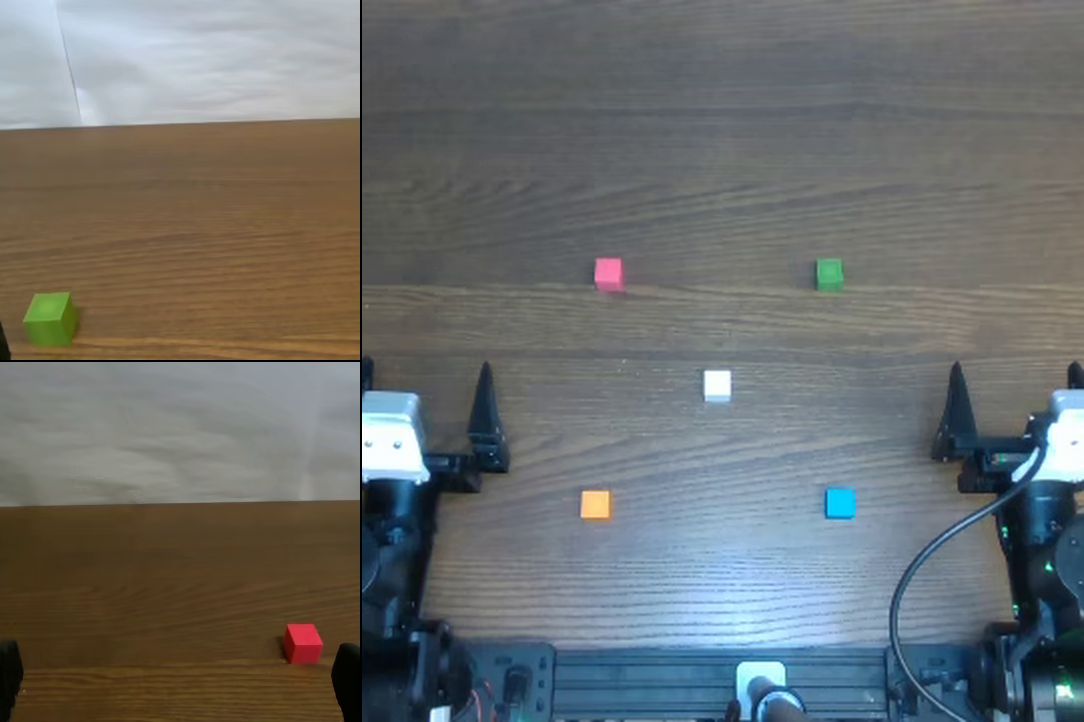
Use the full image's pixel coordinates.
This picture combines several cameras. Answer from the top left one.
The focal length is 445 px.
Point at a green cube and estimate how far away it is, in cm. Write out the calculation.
Position in the image: (50, 317)
Endpoints: (23, 319), (76, 319)
Apparent span = 76 - 23 = 53 px
Real span ≈ 3.5 cm
Depth = focal length * real span / apparent span = 445 * 3.5 / 53 = 29.4 cm
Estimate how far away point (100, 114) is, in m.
0.64
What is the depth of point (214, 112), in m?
0.64
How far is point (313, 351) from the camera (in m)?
0.30
